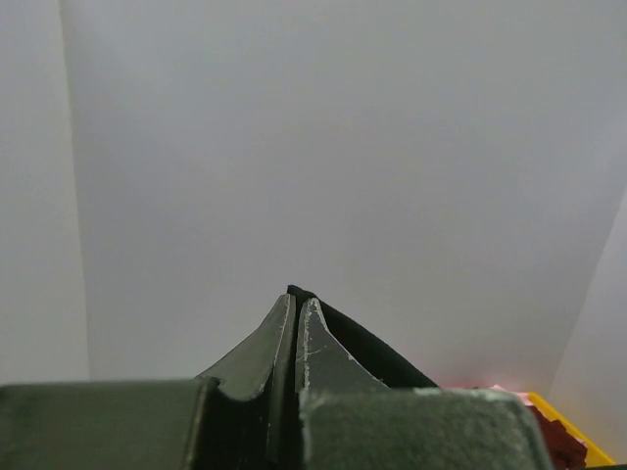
Question: Next: point column 481, row 339 or point column 252, row 25, which is closer to the camera?
Answer: Point column 252, row 25 is nearer.

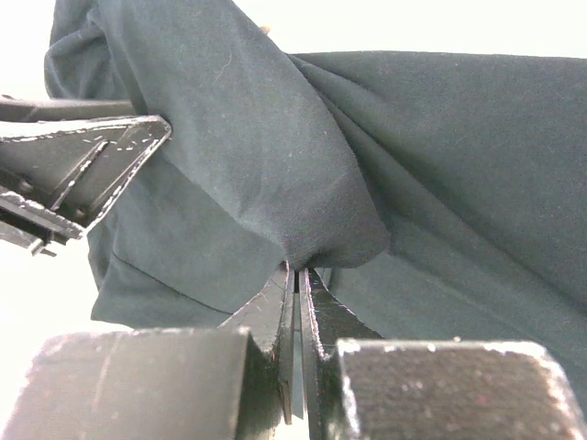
Question: Next: point column 138, row 311 or point column 571, row 293, which is closer to the camera?
Answer: Point column 571, row 293 is nearer.

